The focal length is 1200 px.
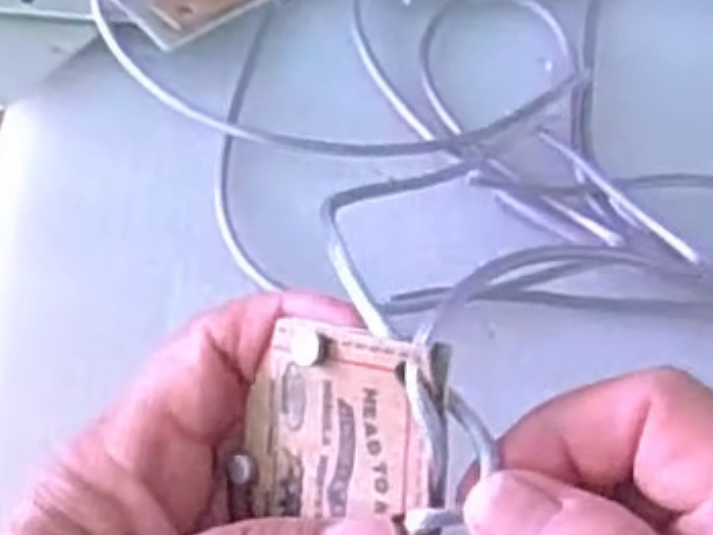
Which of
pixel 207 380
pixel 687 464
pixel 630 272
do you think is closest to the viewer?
pixel 687 464

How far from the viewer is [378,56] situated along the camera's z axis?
1.260 ft

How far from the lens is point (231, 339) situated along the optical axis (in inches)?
9.78

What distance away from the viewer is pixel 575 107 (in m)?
0.375

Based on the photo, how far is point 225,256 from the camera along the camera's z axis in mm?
342

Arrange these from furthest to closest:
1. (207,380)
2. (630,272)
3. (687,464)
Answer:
1. (630,272)
2. (207,380)
3. (687,464)

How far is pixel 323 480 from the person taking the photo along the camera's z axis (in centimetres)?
23.8

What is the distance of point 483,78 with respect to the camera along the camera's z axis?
0.381m

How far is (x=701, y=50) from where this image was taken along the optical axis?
15.61 inches

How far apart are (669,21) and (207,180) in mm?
162

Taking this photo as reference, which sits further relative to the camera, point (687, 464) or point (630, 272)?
point (630, 272)

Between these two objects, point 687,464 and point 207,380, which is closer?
point 687,464

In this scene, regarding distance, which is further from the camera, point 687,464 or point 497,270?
point 497,270

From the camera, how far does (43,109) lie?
1.193 ft

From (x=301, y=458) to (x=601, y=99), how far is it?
18.6cm

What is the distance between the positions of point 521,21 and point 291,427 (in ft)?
0.647

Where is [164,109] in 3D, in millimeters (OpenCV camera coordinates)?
(-58, -47, 368)

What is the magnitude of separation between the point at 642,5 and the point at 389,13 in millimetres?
84

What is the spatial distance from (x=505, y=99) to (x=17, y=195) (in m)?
0.149

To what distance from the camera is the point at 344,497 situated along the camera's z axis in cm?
23.5

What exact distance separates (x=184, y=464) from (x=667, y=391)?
98mm

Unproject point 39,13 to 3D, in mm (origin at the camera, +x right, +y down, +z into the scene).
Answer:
(-98, -78, 378)

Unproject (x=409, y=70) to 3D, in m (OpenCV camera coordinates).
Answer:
(0.016, -0.061, 0.381)
